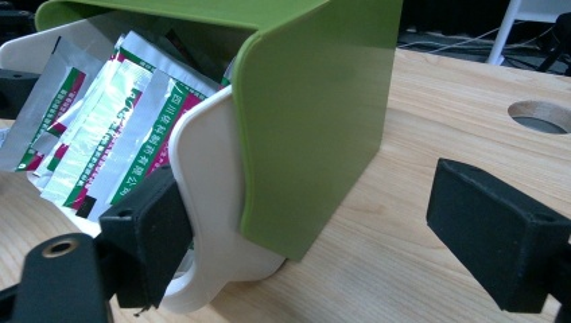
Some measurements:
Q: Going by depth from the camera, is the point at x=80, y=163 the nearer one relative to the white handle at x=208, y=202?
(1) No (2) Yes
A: (1) No
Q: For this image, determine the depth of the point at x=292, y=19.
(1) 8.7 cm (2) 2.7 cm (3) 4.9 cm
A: (1) 8.7 cm
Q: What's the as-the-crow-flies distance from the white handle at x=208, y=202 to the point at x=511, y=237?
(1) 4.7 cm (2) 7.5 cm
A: (2) 7.5 cm
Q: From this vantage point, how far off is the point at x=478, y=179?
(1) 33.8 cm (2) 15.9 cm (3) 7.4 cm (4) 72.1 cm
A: (3) 7.4 cm
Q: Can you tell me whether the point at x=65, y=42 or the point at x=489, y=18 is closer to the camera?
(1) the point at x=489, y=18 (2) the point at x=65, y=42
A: (2) the point at x=65, y=42
